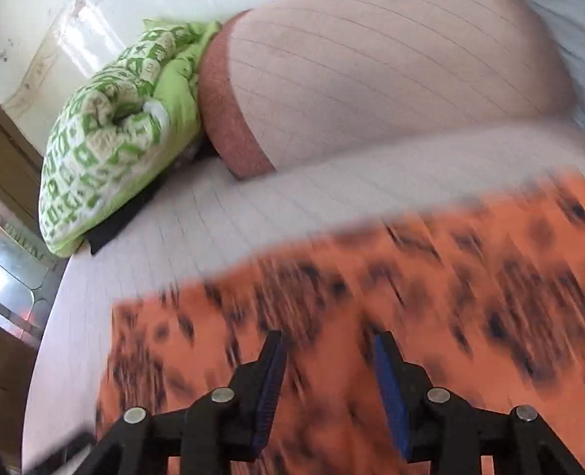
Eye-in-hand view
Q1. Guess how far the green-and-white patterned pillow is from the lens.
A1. about 0.312 metres

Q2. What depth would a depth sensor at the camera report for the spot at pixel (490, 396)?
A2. about 0.116 metres

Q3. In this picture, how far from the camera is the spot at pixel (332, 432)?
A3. about 0.146 metres

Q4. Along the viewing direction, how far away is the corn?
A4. This photo doesn't show any corn.

